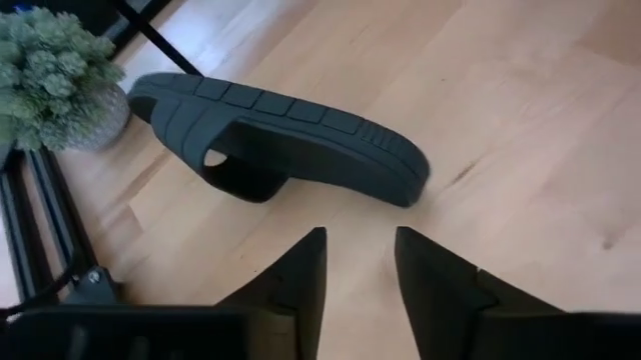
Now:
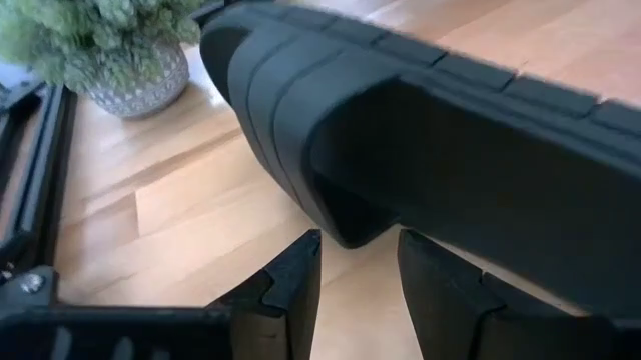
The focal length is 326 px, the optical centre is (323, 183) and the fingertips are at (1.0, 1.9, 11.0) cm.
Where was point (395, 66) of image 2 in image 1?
[233, 112]
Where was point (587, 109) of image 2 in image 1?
[318, 118]
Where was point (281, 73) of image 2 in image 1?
[178, 132]
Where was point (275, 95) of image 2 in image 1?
[180, 143]
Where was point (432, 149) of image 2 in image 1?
[273, 145]
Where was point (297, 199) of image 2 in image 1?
[218, 189]
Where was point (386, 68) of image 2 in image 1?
[229, 115]
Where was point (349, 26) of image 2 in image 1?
[207, 89]
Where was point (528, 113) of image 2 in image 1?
[295, 126]
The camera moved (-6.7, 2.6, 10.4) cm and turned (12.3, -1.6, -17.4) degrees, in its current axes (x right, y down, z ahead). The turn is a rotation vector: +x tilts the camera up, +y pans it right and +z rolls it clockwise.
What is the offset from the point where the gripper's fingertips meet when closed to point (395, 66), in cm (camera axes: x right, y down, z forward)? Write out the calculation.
In image 1: (233, 112)
Lens distortion: small
Without the rotation = (233, 112) rotated by (-12.3, 1.6, 17.4) degrees = (259, 161)
Parallax in x = 259 − 395 = -136 px
Pixels from centre = 259 − 323 = -64 px
Depth = (focal length × move right − pixels from centre × move ahead) / parallax = (326 × (-6.7) − (-64) × 10.4) / (-136) = (-2184.2 − (-665.6)) / (-136) = -1518.6 / (-136) = 11.2 cm
Right of the camera = (x − centre x) × depth / focal length = (395 − 323) × 11.2 / 326 = 2.5 cm
Down from the camera = (y − centre y) × depth / focal length = (66 − 183) × 11.2 / 326 = -4.0 cm
From the fingertips = (right, down, depth) − fingertips = (2.5, -4.0, 11.2) − (1.0, 1.9, 11.0) = (1.5, -5.9, 0.2) cm
Between the fingers? no
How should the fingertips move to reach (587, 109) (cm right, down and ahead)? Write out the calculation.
In image 1: (318, 118)
Lens distortion: small
Without the rotation = (318, 118) rotated by (-12.3, 1.6, 17.4) degrees = (336, 191)
Parallax in x = 336 − 587 = -251 px
Pixels from centre = 336 − 323 = 13 px
Depth = (focal length × move right − pixels from centre × move ahead) / parallax = (326 × (-6.7) − 13 × 10.4) / (-251) = (-2184.2 − 135.2) / (-251) = -2319.4 / (-251) = 9.2 cm
Right of the camera = (x − centre x) × depth / focal length = (587 − 323) × 9.2 / 326 = 7.5 cm
Down from the camera = (y − centre y) × depth / focal length = (109 − 183) × 9.2 / 326 = -2.1 cm
From the fingertips = (right, down, depth) − fingertips = (7.5, -2.1, 9.2) − (1.0, 1.9, 11.0) = (6.5, -4.0, -1.8) cm
Between the fingers? no
